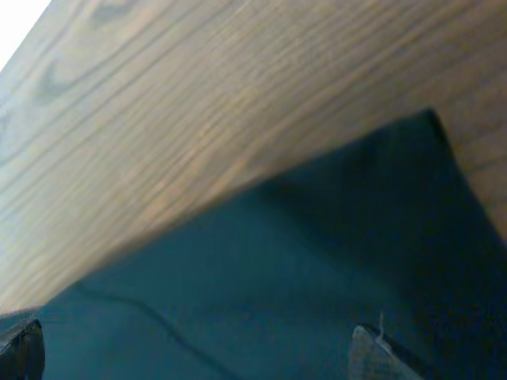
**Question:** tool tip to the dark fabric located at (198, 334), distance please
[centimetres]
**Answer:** 8.8

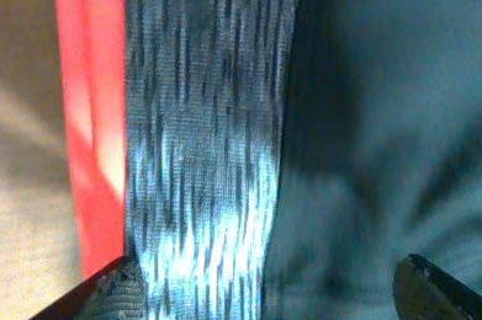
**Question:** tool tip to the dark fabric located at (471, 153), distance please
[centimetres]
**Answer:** 8.4

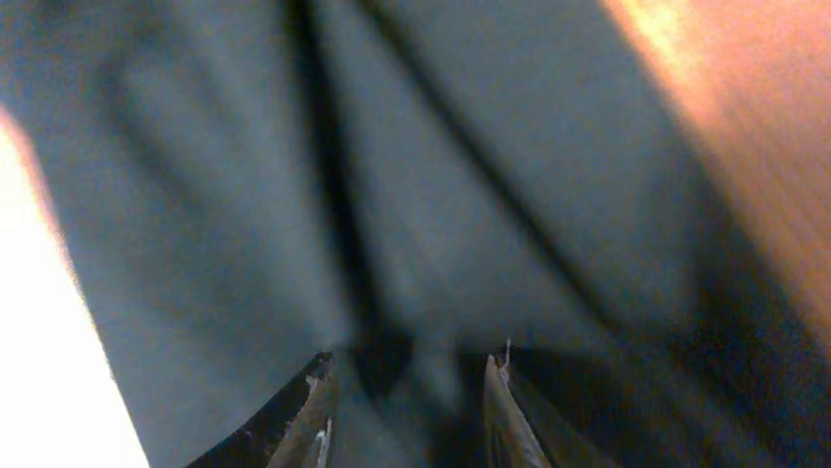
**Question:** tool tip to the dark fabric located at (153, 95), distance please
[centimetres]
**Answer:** 11.0

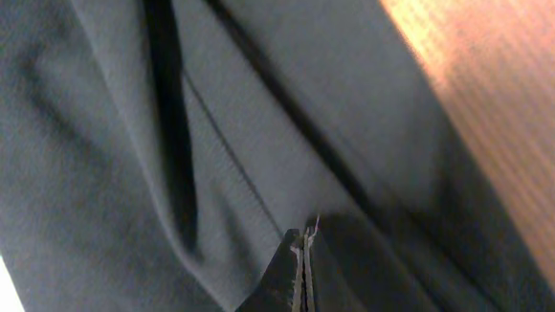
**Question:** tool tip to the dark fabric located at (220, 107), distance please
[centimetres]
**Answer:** 6.2

